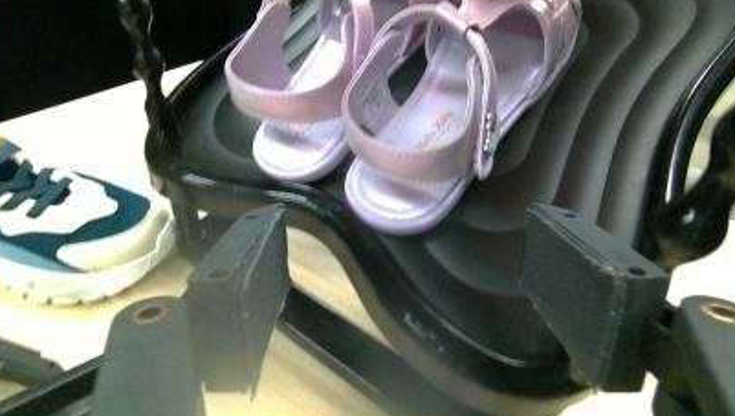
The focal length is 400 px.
the depth at the surface at (354, 239)? Give it in millimeters. Roughly is fine. Just the number.
178

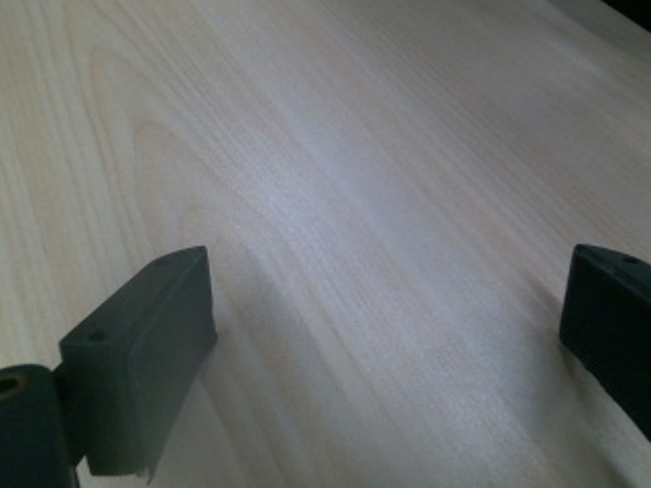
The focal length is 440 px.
the depth at the surface at (247, 232)? Give it in millimeters. Roughly is fine. Just the number.
117

